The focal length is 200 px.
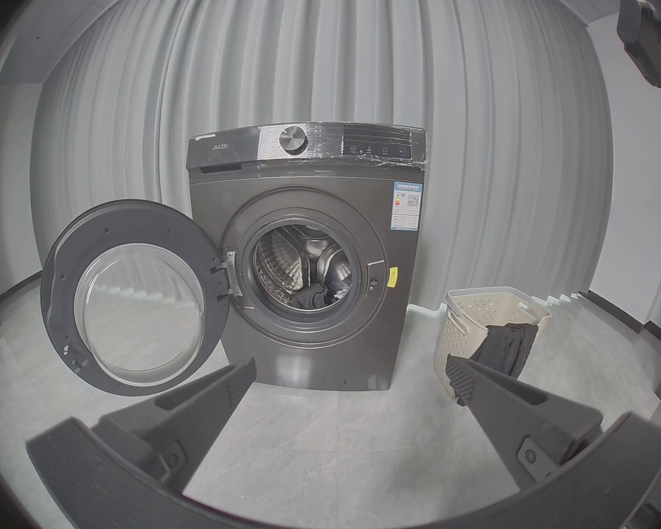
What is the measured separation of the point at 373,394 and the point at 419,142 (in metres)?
0.812

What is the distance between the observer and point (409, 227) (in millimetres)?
448

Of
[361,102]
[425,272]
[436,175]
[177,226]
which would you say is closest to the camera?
[177,226]

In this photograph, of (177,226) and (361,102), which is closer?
(177,226)

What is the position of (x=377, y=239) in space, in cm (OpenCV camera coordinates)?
(11.1, -6.0, 47.0)

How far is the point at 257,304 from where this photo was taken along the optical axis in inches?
22.39

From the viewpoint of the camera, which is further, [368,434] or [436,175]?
[436,175]

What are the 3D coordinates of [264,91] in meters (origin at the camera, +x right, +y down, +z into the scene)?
(-0.345, -0.846, 0.783)

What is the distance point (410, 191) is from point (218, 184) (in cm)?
46.5

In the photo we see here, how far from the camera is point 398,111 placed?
0.817 metres

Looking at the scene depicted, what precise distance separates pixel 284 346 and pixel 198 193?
505 millimetres

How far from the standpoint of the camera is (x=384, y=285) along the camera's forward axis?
51.1cm

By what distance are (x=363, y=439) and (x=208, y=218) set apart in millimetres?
788

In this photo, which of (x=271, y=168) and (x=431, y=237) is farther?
(x=431, y=237)

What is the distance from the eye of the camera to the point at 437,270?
106.8 cm

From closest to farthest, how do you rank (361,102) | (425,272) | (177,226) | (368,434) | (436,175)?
(177,226), (368,434), (361,102), (436,175), (425,272)

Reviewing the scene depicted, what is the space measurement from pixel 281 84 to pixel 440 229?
1116 millimetres

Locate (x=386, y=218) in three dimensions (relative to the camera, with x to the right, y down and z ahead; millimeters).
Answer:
(128, -106, 446)

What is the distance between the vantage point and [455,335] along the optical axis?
59.9cm

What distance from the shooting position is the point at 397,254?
1.558 feet

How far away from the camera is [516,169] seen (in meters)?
0.795

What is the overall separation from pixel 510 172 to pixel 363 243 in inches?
43.33

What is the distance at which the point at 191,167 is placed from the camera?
1.400ft
